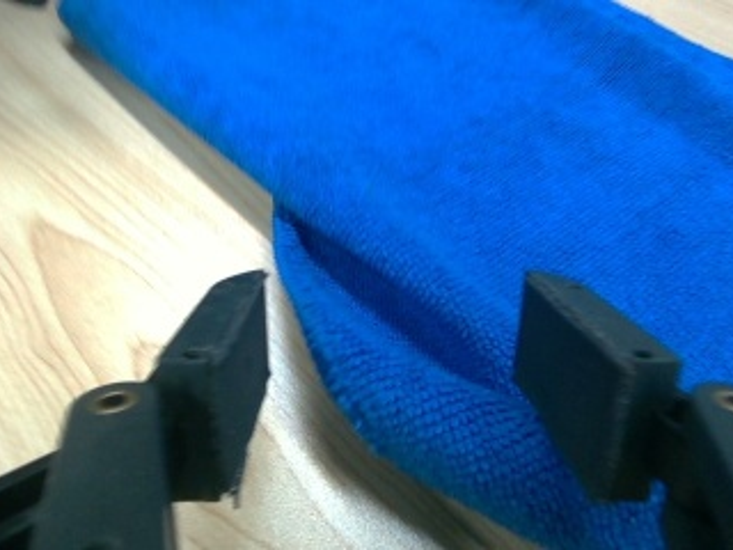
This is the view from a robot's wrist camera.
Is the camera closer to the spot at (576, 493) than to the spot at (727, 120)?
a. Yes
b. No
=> a. Yes
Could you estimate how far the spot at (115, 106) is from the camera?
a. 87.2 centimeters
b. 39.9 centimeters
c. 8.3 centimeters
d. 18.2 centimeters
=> d. 18.2 centimeters
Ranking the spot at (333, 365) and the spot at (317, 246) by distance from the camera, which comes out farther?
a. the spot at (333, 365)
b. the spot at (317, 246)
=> b. the spot at (317, 246)
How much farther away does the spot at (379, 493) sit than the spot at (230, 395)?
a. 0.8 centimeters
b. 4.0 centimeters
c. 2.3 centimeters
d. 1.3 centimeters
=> b. 4.0 centimeters
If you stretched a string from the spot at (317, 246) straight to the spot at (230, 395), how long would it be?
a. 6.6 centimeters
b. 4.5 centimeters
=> a. 6.6 centimeters
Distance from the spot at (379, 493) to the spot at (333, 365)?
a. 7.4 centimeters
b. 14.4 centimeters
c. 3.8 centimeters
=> c. 3.8 centimeters
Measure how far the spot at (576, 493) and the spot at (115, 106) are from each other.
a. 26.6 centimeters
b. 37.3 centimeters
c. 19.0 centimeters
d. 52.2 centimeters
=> c. 19.0 centimeters
